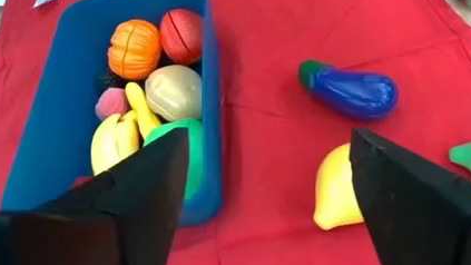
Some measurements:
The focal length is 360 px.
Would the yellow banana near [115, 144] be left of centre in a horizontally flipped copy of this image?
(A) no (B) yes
(A)
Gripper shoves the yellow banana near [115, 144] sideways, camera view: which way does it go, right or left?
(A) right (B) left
(B)
